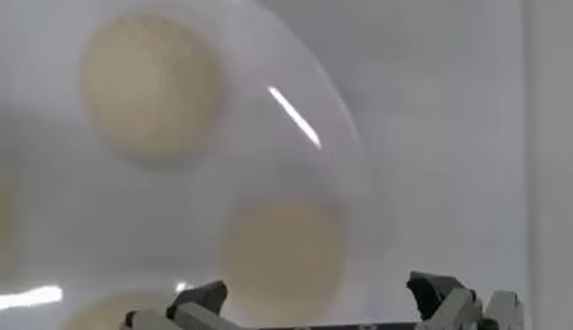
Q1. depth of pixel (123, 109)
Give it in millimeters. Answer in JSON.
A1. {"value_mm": 279}

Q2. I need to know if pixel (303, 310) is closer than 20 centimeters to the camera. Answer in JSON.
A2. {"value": false}

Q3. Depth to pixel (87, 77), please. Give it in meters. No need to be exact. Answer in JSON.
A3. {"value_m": 0.27}

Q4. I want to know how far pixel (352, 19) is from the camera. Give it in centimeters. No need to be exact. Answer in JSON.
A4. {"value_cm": 35}

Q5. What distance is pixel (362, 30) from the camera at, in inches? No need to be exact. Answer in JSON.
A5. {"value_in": 14}

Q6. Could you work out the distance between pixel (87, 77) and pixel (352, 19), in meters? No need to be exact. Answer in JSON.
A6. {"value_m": 0.20}

